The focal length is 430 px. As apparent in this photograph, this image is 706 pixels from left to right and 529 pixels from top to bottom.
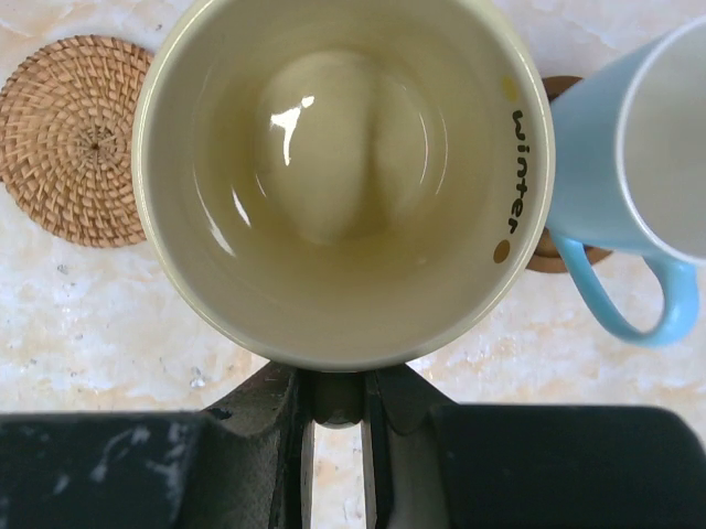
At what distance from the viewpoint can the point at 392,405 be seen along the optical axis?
0.077 metres

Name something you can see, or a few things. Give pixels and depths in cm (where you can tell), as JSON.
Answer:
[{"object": "coaster", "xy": [72, 138], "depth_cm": 22.0}, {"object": "blue cup", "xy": [629, 154]}, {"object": "cream cup", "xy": [337, 176], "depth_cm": 13.9}]

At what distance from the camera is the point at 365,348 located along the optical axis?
0.098 meters

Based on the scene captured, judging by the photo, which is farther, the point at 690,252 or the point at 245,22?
the point at 690,252

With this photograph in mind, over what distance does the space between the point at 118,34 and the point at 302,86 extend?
0.157m

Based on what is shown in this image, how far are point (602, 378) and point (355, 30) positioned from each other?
10.12 inches

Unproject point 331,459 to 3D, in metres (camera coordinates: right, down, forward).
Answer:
(-0.013, 0.114, 0.257)

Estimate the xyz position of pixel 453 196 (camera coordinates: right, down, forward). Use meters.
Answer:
(0.028, -0.020, 0.120)

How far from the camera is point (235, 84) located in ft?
0.354

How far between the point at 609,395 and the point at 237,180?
10.42 inches

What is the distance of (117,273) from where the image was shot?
0.769 feet

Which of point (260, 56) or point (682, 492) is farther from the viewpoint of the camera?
point (260, 56)

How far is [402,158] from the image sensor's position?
0.446 feet

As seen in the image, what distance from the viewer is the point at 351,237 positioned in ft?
0.465

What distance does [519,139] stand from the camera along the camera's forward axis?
92mm

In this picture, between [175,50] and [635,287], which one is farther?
[635,287]

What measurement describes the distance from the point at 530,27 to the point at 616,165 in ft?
0.477

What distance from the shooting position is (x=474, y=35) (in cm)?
8.5
